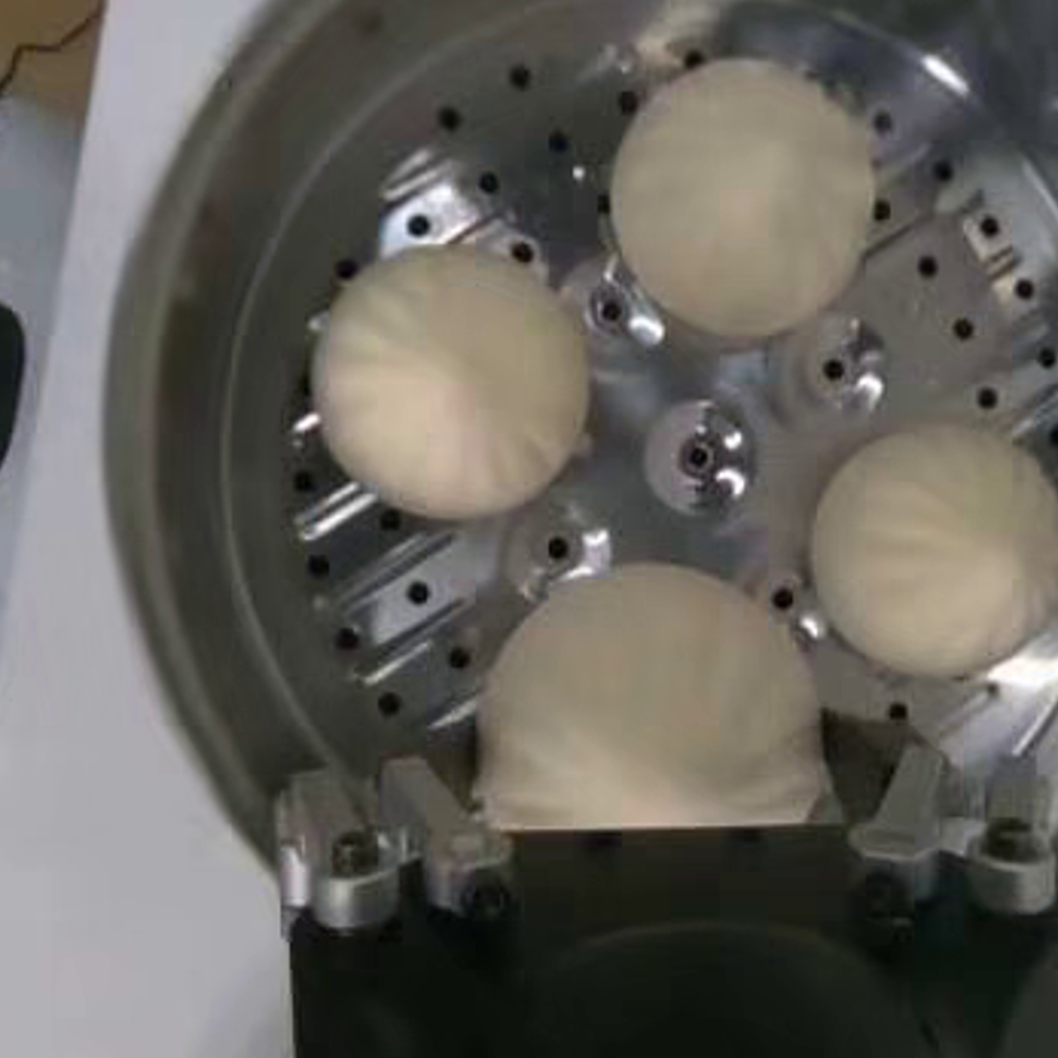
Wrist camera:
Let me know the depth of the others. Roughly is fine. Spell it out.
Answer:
Twenty-six centimetres.
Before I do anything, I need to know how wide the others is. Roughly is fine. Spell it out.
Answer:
Seven centimetres.
